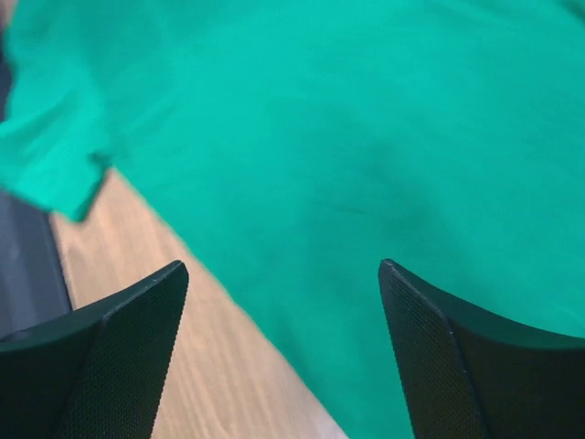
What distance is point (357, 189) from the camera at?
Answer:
23.5 cm
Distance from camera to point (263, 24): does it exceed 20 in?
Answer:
nope
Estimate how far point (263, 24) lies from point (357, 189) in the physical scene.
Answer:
14.6 cm
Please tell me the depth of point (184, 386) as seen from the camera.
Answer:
26.8 cm
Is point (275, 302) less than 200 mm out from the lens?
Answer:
nope
